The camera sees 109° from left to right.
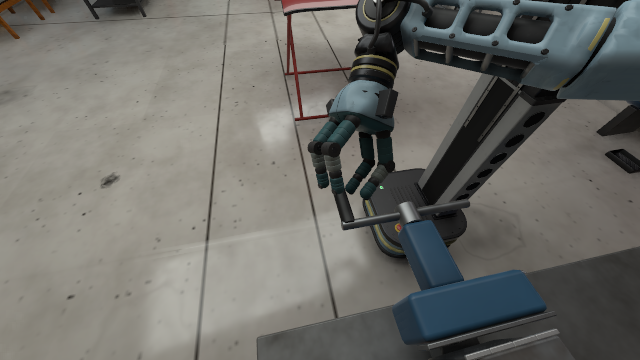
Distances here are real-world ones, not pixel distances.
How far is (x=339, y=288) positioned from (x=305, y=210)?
48.7cm

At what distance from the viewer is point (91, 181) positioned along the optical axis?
61.07 inches

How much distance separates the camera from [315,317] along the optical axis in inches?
43.14

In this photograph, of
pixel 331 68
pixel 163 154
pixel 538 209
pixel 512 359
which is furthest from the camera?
pixel 331 68

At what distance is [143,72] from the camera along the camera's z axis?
94.57 inches

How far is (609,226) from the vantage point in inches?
55.65

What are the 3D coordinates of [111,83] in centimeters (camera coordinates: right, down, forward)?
(-203.5, -94.2, 226.8)

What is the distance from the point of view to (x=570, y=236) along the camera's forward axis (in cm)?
136.9

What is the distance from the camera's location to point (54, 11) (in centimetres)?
334.8

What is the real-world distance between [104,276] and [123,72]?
2.207 m

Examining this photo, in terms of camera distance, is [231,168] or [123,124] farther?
[123,124]

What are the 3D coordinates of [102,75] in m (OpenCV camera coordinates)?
(-2.203, -1.059, 2.354)

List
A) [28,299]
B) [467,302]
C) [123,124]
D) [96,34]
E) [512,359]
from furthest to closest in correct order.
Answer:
1. [96,34]
2. [123,124]
3. [28,299]
4. [467,302]
5. [512,359]

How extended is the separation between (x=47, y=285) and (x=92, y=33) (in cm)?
335.6

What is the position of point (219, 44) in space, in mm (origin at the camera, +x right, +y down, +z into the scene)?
(-1222, -1647, 2825)

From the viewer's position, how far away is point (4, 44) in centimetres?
272.8

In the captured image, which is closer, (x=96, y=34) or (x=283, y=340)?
(x=283, y=340)

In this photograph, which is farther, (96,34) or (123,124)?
(96,34)

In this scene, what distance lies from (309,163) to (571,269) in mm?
1424

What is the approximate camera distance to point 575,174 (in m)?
1.661

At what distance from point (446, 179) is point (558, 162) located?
1413mm

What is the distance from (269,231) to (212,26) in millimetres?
3204

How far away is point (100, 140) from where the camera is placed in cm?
178.8
